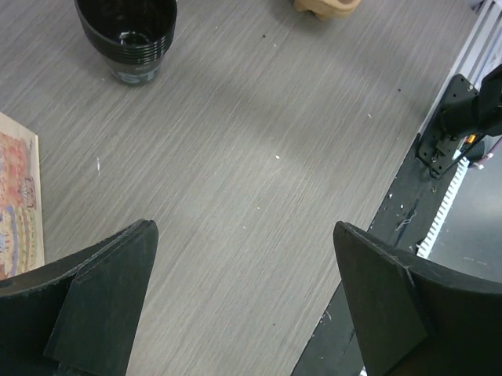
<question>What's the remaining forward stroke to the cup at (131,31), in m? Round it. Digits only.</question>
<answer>0.30</answer>
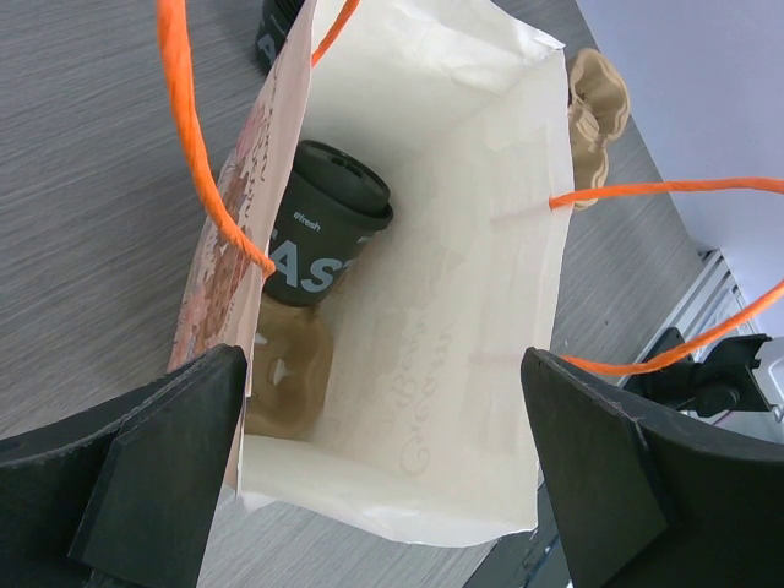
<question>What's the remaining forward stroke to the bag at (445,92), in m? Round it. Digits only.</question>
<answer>0.17</answer>
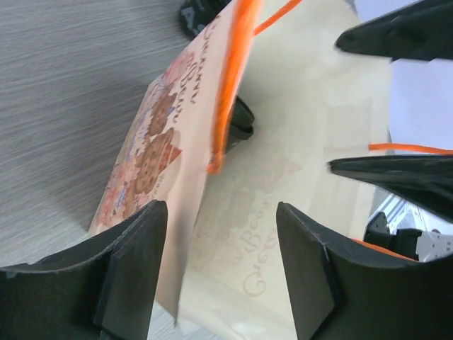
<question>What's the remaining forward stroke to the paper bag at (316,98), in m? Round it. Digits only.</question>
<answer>0.14</answer>
